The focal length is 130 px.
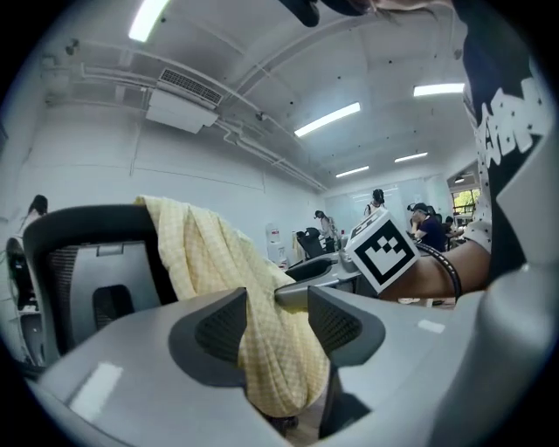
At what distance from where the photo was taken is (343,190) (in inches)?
213.82

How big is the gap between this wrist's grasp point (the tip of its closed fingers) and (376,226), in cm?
10.2

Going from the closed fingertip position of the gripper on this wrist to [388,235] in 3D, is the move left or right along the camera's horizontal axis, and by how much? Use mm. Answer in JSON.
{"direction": "right", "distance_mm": 100}

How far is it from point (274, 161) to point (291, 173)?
869 mm

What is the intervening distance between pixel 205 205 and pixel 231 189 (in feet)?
2.099

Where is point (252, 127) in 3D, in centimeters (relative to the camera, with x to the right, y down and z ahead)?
(-53.1, -194.8, 232.3)

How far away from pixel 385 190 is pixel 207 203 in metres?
5.890

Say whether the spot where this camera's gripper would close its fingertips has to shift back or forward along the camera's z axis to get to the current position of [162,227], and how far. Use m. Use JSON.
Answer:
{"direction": "back", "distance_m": 0.021}

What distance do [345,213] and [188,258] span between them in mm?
6010

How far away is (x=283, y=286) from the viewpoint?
177mm

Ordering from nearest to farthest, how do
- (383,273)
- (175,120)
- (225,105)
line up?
1. (383,273)
2. (175,120)
3. (225,105)

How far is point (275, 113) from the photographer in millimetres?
2381

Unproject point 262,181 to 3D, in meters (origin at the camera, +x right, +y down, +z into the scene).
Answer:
(-0.409, -1.027, 3.176)

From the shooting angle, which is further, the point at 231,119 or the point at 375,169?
the point at 375,169

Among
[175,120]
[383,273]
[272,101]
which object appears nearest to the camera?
[383,273]

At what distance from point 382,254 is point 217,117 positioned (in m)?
2.330

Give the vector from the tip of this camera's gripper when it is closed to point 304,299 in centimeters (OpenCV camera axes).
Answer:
(2.4, 4.3, 4.1)

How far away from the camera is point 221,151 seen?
231.5cm

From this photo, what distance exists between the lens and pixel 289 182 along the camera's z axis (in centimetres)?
421.0

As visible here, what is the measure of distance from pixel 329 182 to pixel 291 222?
352.9cm

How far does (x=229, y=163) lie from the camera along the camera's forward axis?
8.031 ft

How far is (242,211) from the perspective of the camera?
8.497 feet

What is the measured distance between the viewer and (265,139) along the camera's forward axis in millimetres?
3105

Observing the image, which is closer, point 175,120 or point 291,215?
point 175,120

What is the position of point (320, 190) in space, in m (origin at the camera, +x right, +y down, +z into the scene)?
(2.061, -1.563, 6.230)

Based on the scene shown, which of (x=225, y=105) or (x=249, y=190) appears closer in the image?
(x=225, y=105)

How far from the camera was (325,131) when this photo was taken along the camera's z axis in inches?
124.65
